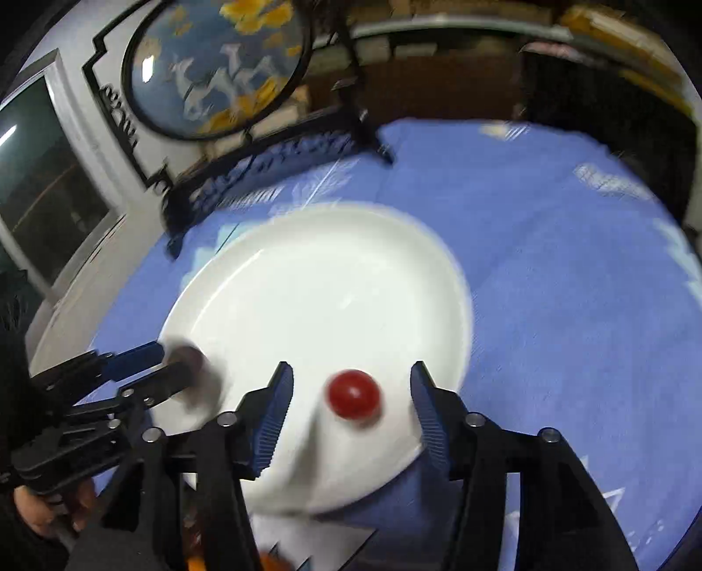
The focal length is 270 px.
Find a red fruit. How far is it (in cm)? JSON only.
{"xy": [354, 394], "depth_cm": 13.3}
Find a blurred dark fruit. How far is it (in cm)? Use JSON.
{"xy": [192, 356], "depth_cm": 17.8}
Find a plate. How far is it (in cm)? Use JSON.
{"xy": [316, 286], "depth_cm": 23.2}
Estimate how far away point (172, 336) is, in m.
0.213
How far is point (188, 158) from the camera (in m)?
1.132
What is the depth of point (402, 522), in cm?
11.3
